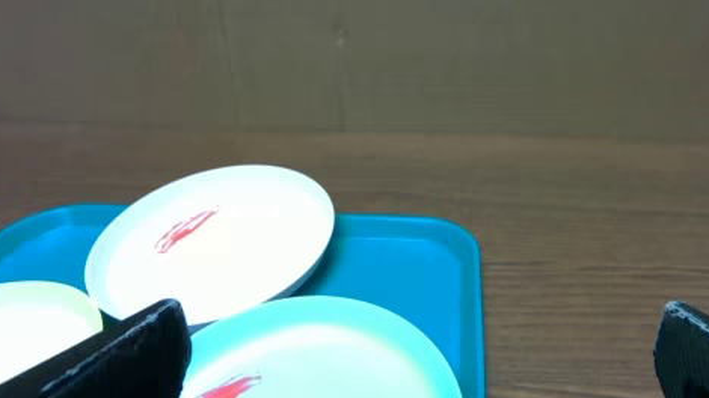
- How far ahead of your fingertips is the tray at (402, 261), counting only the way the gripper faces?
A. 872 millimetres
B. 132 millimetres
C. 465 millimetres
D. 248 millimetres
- D. 248 millimetres
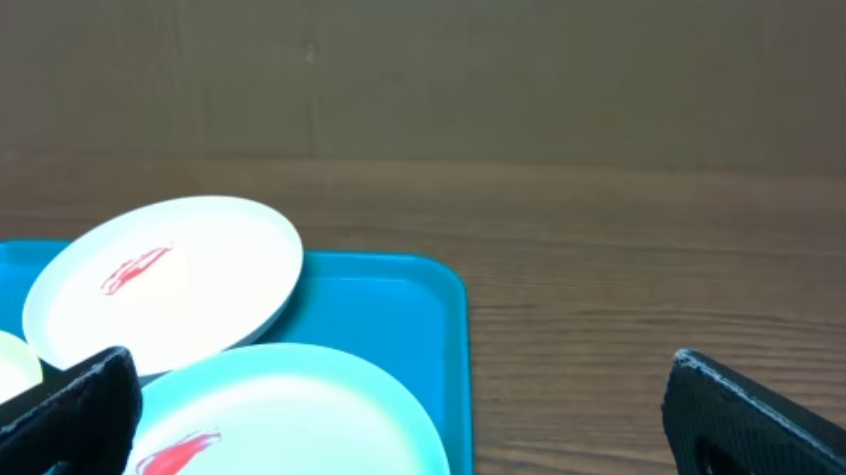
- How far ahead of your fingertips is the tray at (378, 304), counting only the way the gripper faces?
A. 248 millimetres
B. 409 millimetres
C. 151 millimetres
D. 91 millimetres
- A. 248 millimetres
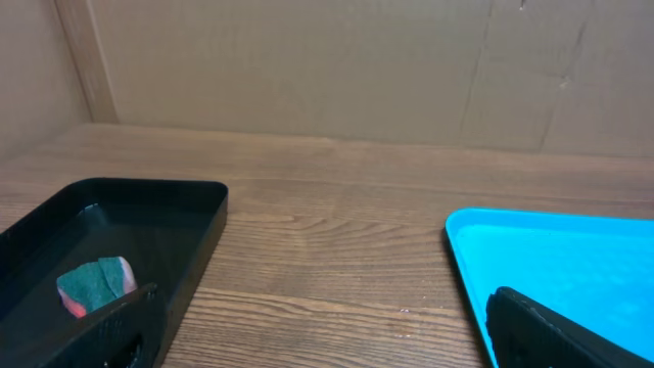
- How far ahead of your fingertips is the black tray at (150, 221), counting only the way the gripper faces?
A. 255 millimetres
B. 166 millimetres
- A. 255 millimetres
